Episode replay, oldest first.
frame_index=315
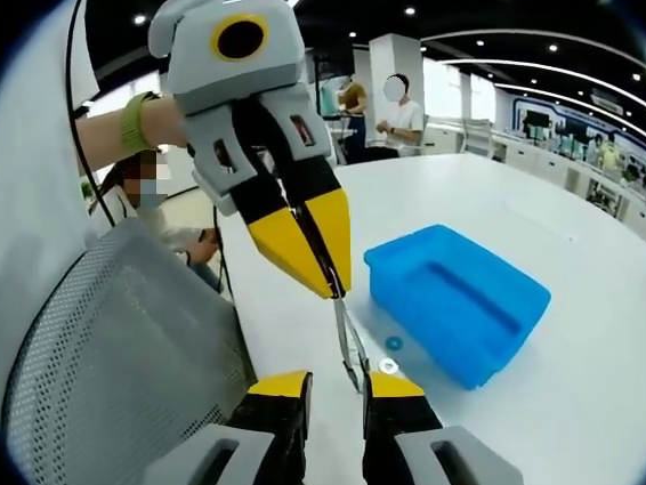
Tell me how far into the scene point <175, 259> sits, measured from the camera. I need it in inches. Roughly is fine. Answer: 9
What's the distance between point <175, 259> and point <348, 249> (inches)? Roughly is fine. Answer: 8
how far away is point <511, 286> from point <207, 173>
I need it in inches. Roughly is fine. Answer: 11
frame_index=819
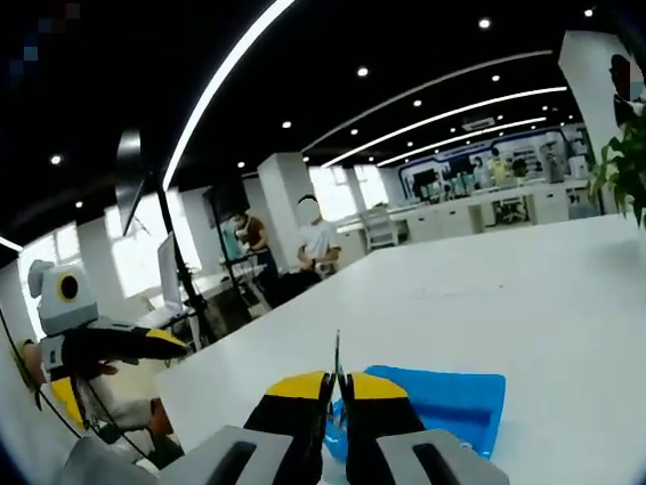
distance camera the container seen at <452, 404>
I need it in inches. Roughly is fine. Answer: 8
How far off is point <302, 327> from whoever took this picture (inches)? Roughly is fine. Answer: 23
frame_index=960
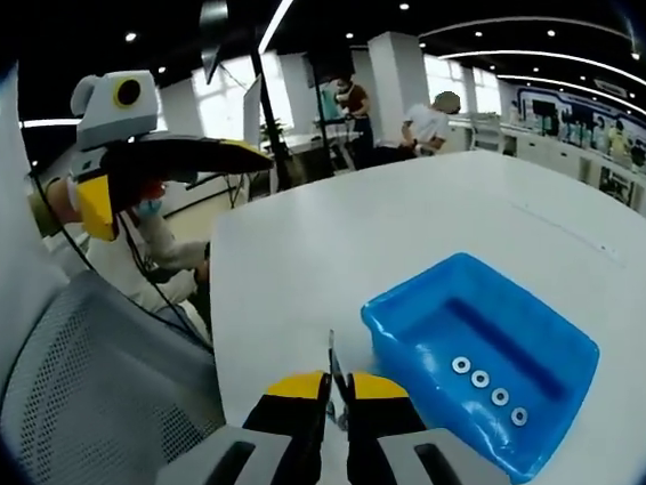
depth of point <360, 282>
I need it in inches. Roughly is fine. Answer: 11
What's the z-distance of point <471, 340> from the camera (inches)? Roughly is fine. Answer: 7
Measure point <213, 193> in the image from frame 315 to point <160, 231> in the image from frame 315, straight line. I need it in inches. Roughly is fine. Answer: 37
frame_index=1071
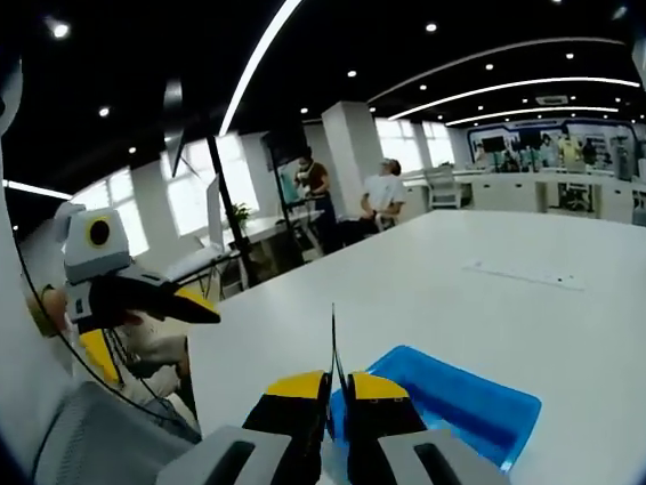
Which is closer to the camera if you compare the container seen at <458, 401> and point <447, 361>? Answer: container seen at <458, 401>
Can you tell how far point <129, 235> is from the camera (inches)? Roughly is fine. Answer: 134
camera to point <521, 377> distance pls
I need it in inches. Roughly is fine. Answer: 7
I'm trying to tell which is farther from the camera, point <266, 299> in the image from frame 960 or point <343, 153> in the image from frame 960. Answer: point <343, 153> in the image from frame 960
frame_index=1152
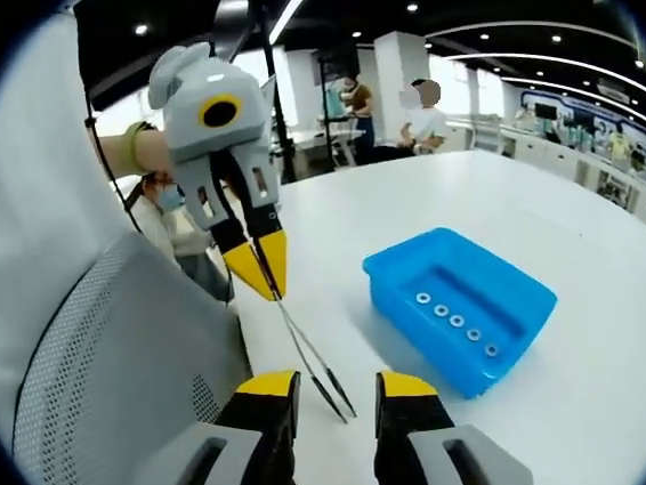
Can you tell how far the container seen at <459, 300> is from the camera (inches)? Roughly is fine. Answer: 9
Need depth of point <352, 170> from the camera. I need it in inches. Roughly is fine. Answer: 30
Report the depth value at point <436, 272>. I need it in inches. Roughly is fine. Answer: 11
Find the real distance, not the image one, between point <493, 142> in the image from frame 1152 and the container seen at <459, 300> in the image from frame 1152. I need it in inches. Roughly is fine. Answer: 117
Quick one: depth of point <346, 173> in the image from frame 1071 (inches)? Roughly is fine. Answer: 168
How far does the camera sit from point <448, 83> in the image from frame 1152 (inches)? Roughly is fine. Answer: 161
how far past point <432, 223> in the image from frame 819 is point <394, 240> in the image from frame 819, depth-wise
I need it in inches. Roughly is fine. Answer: 16
